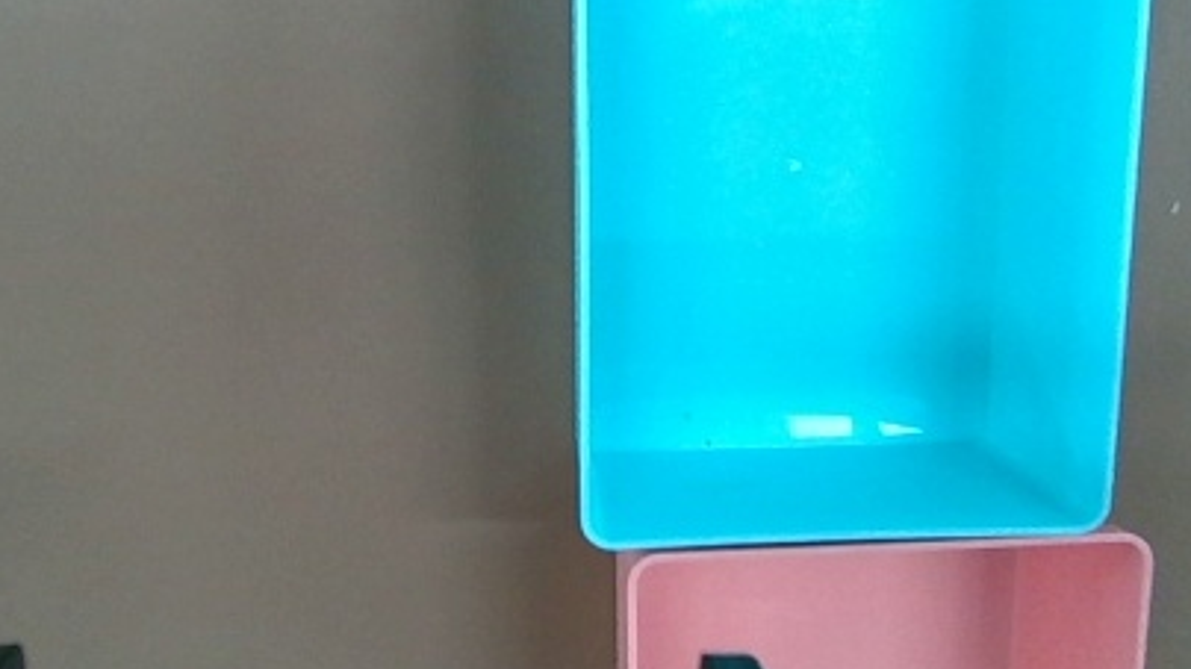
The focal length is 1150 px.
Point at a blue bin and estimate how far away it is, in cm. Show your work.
Location: (865, 16)
Endpoints: (579, 170), (1133, 170)
Apparent size = 1133 - 579 = 554 px
Actual size ≈ 24.8 cm
Depth = focal length × actual size / apparent size = 1150 × 24.8 / 554 = 51.5 cm
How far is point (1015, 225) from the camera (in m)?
0.571
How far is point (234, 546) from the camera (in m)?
0.612
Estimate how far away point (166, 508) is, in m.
0.608
